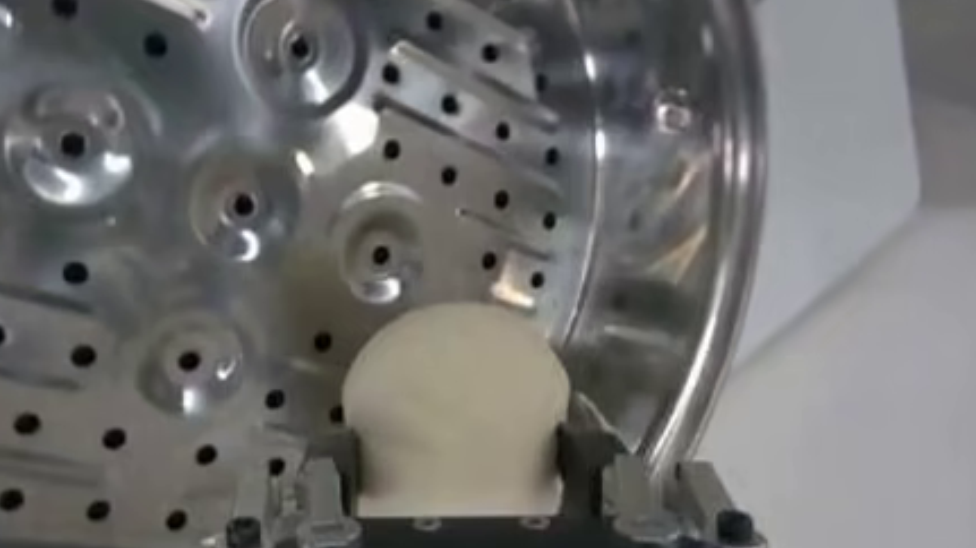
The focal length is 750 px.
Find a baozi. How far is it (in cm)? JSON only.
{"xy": [454, 404], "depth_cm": 22.9}
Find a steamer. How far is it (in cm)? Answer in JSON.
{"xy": [150, 186], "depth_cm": 21.8}
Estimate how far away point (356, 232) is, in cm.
25.1
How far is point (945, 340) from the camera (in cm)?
54.4
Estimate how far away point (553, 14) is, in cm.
26.5
